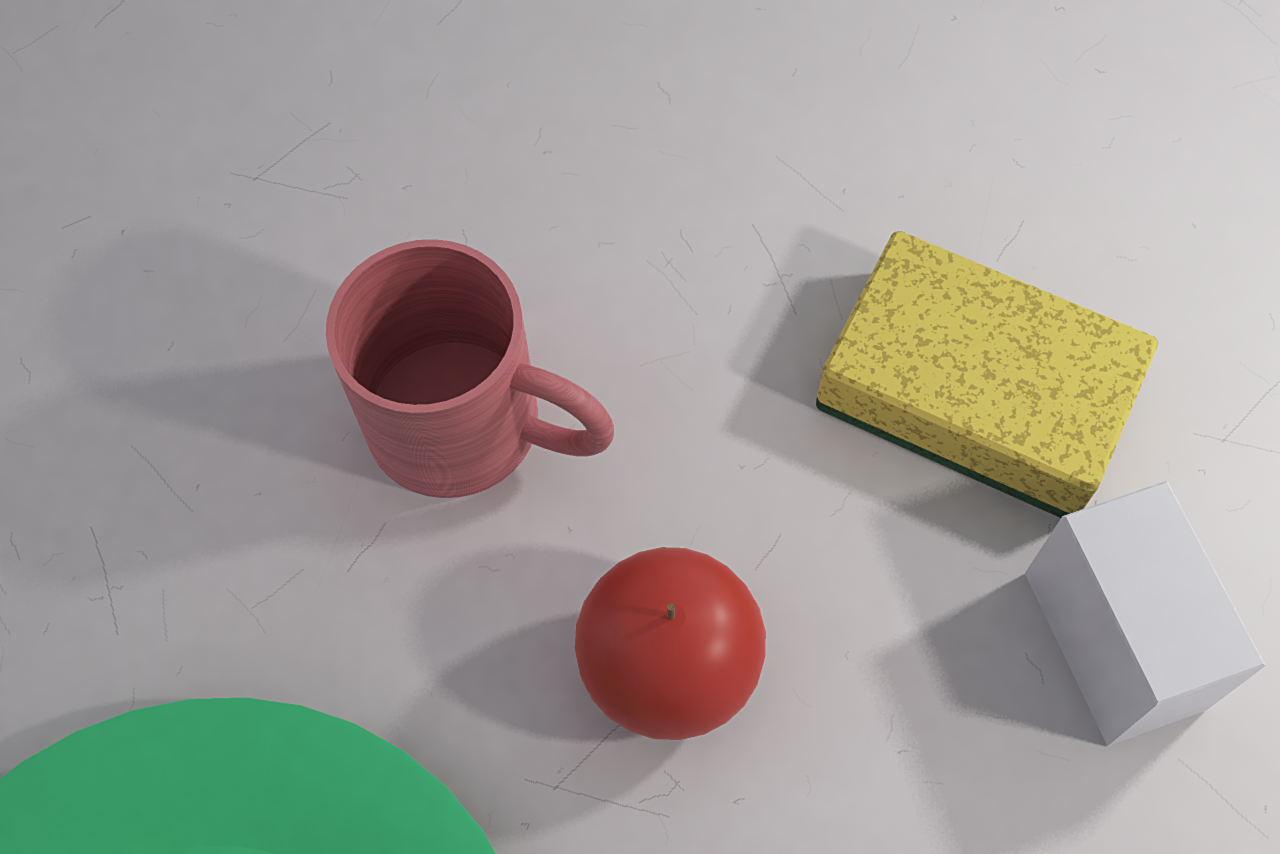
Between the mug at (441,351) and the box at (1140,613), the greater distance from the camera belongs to the mug.
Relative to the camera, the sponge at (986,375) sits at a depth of 57.6 centimeters.
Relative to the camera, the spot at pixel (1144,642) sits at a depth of 50.5 centimeters.
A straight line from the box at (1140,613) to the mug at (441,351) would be 28.4 centimeters long.
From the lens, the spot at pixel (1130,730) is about 53.2 centimeters away.
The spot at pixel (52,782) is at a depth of 53.6 centimeters.
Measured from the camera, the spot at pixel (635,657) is 50.8 centimeters away.
